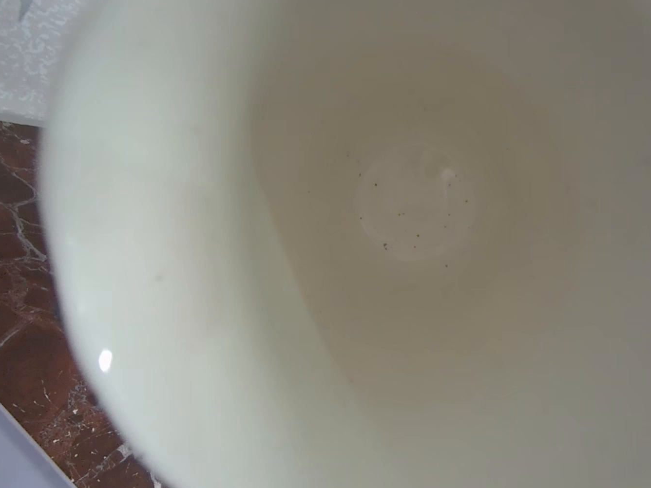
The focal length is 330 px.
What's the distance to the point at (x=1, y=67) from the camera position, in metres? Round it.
Roughly 0.53 m from the viewpoint.

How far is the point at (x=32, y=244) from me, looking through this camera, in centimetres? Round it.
About 45 cm.

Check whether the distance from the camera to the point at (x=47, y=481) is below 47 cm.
yep

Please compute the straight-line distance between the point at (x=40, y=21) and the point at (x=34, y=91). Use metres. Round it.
Around 0.11 m, point to point.

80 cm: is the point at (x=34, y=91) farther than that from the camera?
nope

